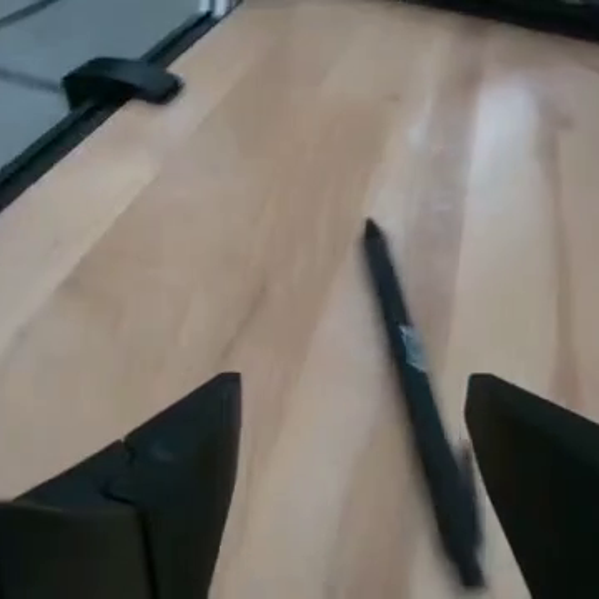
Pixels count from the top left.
Query: Forward gap along the tool axis between gripper tips and the black pen @ x=453, y=496? Report lengths in cm. Number only.
Result: 2.7
Query: Which way and how far, horizontally and vertically, to line the fingers up with the black pen @ x=453, y=496? Report lengths in cm. Number only. Count right and up as positive.
Result: [3.3, -5.0]
